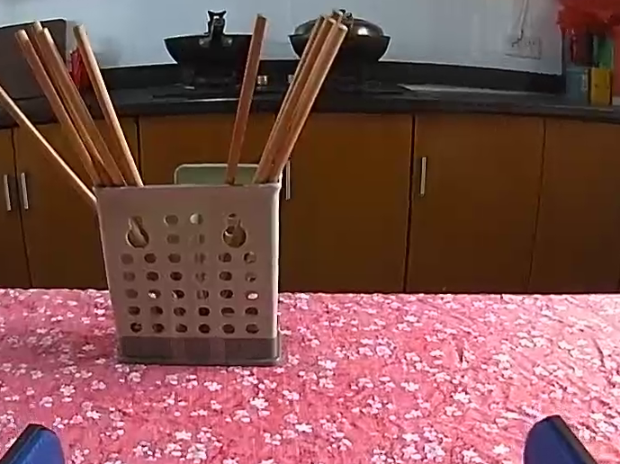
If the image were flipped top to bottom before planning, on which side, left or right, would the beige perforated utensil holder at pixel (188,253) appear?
left
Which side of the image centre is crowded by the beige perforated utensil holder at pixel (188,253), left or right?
left
